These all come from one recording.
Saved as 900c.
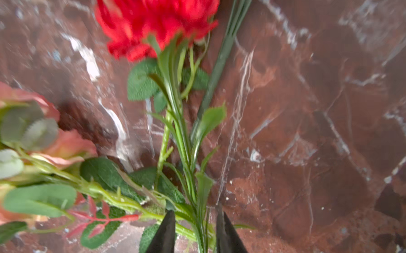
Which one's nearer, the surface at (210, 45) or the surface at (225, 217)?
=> surface at (225, 217)
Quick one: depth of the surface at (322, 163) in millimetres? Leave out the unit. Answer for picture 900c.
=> 150
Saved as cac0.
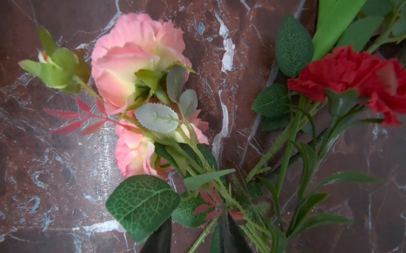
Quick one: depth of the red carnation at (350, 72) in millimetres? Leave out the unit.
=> 106
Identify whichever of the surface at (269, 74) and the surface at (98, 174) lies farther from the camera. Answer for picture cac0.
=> surface at (269, 74)
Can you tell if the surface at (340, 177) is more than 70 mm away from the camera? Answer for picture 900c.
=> yes
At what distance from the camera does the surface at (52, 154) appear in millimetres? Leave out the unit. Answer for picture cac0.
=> 140
